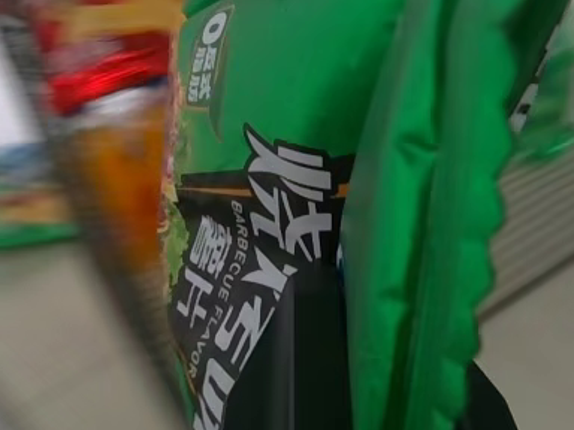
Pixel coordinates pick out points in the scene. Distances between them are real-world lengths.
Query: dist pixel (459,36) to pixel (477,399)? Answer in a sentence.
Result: As the crow flies, pixel (459,36) to pixel (477,399) is 4 cm.
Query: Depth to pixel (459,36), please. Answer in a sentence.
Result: The distance between the camera and pixel (459,36) comes out to 6 cm.
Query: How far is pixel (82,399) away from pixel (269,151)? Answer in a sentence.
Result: The Euclidean distance from pixel (82,399) to pixel (269,151) measures 33 cm.
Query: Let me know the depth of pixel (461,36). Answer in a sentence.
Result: From where the picture was taken, pixel (461,36) is about 6 cm away.
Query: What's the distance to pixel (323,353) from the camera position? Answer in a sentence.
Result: The depth of pixel (323,353) is 7 cm.
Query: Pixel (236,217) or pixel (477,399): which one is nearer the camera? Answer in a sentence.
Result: Pixel (236,217) and pixel (477,399) differ in depth, and the closer of them is pixel (477,399).
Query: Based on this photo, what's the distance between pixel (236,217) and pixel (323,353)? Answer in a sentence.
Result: Going straight from pixel (236,217) to pixel (323,353) covers 6 cm.
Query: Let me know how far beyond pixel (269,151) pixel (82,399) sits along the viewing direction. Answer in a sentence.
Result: With pixel (269,151) set to zero depth, pixel (82,399) sits at 27 cm.
